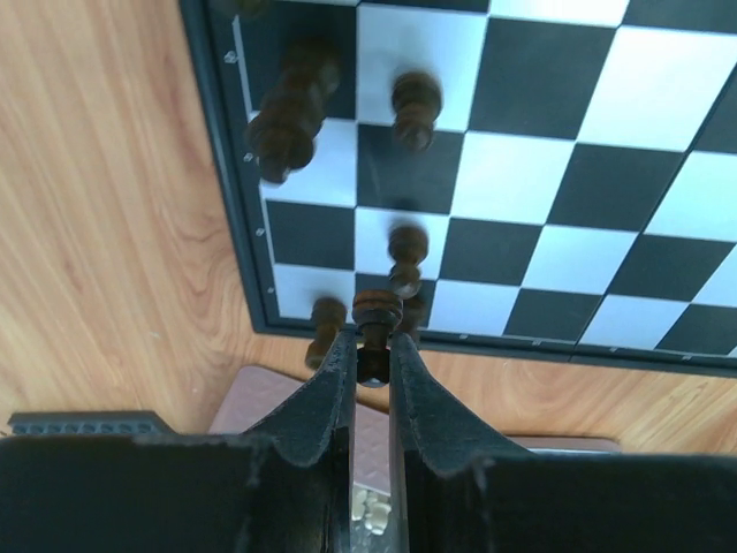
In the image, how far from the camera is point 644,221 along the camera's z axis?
17.9 cm

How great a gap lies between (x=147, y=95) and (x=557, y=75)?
0.470 ft

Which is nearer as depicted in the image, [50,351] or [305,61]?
[305,61]

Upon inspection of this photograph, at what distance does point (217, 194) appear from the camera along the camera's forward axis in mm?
217

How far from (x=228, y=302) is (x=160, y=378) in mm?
110

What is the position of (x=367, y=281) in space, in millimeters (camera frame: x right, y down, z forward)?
(0, 2, 219)

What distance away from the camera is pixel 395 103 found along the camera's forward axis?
0.15m

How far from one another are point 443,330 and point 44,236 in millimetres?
201

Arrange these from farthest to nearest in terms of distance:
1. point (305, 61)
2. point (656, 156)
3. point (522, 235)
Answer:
point (522, 235) > point (656, 156) > point (305, 61)

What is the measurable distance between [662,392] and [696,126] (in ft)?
0.67

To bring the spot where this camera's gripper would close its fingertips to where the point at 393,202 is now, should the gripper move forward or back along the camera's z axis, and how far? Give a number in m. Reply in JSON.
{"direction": "forward", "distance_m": 0.035}

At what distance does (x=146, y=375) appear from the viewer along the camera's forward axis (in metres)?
0.34

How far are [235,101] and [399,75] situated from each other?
0.176ft

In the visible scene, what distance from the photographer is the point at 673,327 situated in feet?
0.72

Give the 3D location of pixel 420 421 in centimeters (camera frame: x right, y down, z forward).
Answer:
(0.9, 2.4, 8.2)

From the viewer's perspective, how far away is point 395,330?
0.493 ft

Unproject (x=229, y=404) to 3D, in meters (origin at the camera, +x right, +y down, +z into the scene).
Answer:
(-0.090, 0.084, 0.325)

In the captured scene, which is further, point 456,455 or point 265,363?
point 265,363

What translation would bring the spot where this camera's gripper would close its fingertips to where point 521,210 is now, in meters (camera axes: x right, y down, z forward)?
(0.054, -0.043, 0.032)

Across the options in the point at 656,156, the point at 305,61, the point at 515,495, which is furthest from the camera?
the point at 656,156

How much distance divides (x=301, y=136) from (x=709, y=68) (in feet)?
0.38

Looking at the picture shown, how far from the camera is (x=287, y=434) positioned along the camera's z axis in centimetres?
7.5

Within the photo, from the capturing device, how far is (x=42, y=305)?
0.29 metres

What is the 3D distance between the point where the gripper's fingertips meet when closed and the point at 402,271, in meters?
0.04

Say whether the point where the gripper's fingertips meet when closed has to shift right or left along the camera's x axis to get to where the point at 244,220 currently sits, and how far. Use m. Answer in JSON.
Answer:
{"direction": "left", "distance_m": 0.051}

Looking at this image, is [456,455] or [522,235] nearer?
[456,455]

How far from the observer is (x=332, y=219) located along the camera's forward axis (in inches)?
7.63
